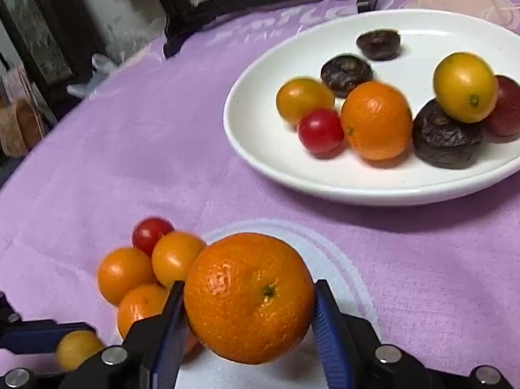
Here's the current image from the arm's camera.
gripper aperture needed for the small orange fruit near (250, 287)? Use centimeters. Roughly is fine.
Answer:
4 cm, roughly.
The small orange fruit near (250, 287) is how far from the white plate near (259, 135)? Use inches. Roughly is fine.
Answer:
Straight line: 7 in.
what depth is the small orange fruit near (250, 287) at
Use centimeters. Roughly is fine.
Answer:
It's 10 cm away.
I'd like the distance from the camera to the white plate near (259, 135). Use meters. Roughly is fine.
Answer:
Approximately 0.25 m.
